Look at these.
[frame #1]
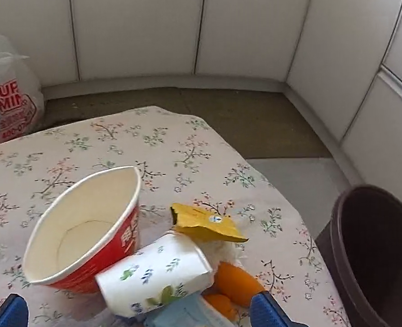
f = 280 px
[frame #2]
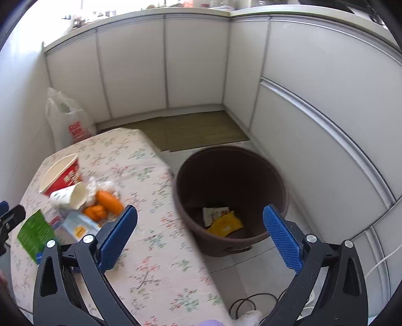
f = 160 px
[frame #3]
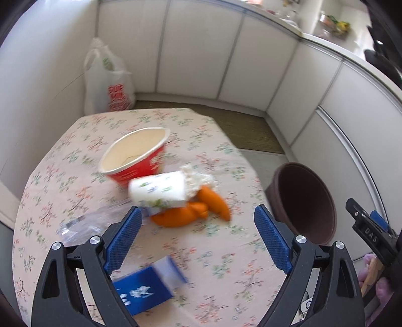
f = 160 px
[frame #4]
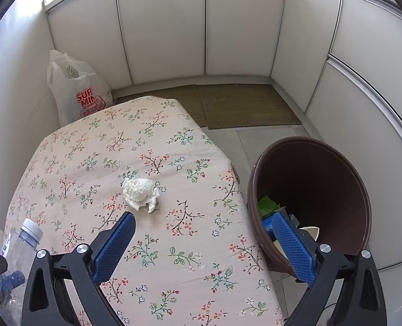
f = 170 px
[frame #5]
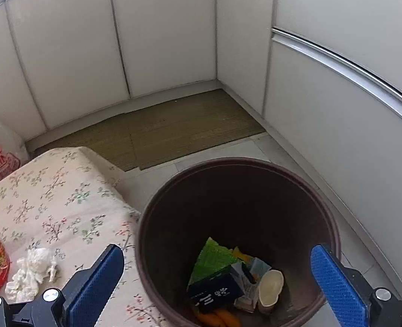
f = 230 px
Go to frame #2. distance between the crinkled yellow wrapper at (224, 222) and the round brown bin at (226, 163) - 22.9 cm.
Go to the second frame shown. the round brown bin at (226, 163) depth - 43.9 cm.
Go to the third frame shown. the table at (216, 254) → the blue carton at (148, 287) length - 13.4 cm.
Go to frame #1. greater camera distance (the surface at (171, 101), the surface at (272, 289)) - The surface at (171, 101).
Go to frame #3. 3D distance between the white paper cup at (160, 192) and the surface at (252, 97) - 102.6 cm.
